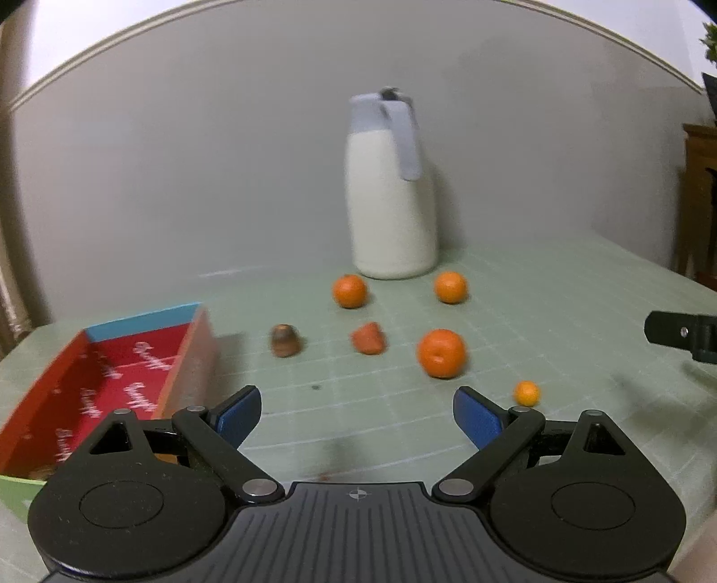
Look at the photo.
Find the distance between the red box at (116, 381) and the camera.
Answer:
29.0 cm.
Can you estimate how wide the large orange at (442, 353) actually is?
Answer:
4.0 cm.
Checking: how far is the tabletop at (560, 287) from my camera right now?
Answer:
39.1 cm.
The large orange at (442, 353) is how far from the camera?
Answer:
24.9 cm.
